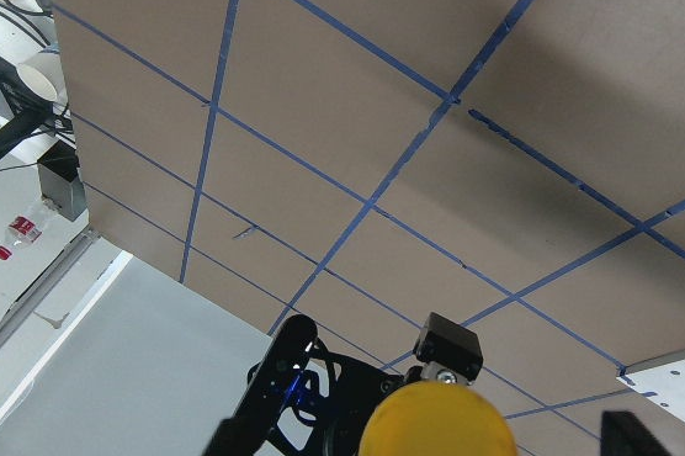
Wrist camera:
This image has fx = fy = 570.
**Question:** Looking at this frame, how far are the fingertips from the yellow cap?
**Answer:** About 31 mm from the yellow cap.

